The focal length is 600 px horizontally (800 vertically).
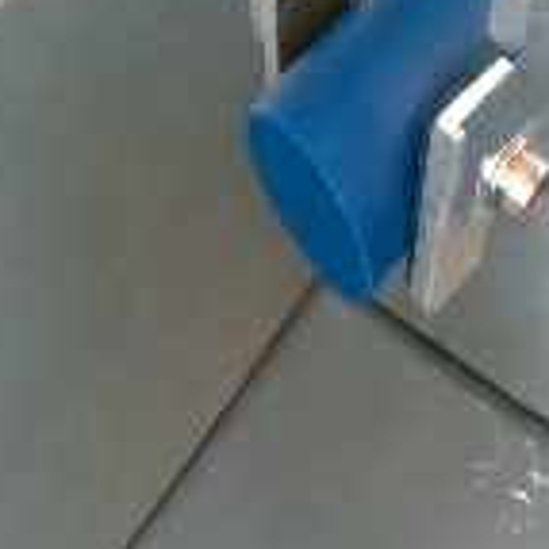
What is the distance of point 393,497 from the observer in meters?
0.350

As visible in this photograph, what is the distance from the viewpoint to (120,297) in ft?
1.144

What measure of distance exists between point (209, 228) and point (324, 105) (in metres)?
0.266

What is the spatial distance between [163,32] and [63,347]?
152 millimetres

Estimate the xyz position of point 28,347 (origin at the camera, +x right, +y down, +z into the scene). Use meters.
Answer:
(-0.125, 0.029, 0.319)

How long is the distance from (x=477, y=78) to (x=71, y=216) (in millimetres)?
270

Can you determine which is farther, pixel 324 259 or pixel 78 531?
pixel 78 531

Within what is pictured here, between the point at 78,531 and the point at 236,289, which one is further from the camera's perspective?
the point at 236,289

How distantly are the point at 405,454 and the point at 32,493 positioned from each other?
0.210 meters

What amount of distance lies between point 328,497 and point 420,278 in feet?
0.812

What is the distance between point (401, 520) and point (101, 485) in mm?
170

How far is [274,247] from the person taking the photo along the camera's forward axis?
1.349 feet

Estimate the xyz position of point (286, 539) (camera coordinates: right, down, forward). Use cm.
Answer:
(0.7, 11.5, 34.2)

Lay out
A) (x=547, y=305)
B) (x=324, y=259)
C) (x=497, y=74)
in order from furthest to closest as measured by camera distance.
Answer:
1. (x=547, y=305)
2. (x=324, y=259)
3. (x=497, y=74)

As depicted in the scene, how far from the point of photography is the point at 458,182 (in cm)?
10.9

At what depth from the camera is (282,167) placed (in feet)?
0.429

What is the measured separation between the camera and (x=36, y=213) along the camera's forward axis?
12.83 inches

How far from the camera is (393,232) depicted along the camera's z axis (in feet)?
0.410

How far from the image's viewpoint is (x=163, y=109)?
1.216 feet

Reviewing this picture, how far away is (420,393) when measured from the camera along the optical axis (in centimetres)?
38.5

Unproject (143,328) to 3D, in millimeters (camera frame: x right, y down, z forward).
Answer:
(-75, 24, 355)

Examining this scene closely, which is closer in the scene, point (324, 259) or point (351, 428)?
point (324, 259)

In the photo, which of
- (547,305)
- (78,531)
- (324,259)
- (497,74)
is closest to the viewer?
(497,74)
